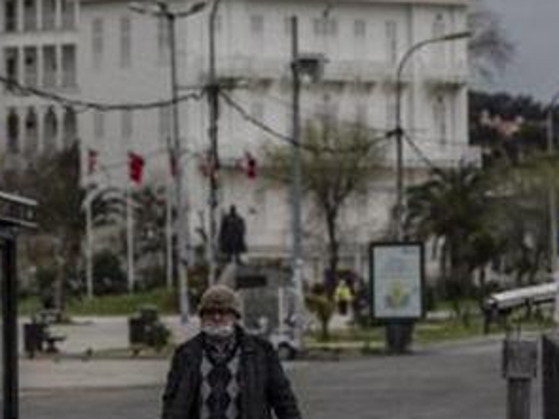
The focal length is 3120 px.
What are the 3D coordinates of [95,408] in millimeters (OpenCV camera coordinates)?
(-2685, 2907, 45494)

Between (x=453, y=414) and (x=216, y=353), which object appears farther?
(x=453, y=414)

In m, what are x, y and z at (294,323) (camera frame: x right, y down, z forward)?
(0.36, 2.69, 73.83)

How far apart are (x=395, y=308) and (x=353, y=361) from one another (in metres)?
5.31

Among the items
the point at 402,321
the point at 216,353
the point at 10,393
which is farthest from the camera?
the point at 402,321

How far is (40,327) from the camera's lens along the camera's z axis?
74.4m

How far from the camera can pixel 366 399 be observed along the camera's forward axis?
152 ft

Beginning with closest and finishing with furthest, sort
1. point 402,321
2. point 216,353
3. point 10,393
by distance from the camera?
point 216,353 < point 10,393 < point 402,321

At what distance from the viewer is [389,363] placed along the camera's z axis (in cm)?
6729

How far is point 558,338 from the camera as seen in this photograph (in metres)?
27.4

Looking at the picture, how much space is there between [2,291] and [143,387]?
1789 centimetres

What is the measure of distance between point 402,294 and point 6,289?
3795 cm

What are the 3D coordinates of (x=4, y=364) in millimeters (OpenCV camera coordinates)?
(-3363, 1902, 38108)

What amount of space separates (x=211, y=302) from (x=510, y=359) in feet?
30.7

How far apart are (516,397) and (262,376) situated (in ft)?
29.9

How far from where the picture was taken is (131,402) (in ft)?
157

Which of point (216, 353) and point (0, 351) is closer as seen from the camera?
point (216, 353)

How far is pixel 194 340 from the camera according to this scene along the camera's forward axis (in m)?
15.9

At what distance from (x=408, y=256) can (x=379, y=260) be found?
2.28 ft

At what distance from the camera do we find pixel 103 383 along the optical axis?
5727 cm

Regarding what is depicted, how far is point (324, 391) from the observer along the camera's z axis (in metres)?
50.0

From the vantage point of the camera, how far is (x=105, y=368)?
6495 centimetres
